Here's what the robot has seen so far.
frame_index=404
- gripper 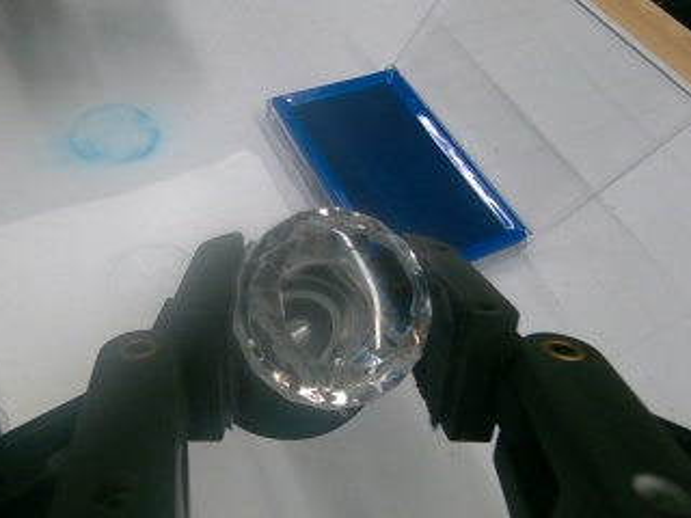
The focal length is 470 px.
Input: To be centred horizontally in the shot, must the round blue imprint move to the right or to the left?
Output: Right
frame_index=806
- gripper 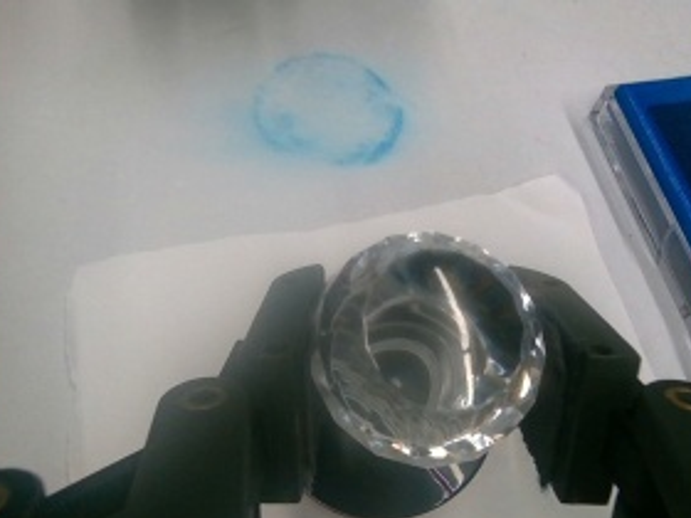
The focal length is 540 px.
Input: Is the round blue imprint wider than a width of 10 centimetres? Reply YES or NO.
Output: NO
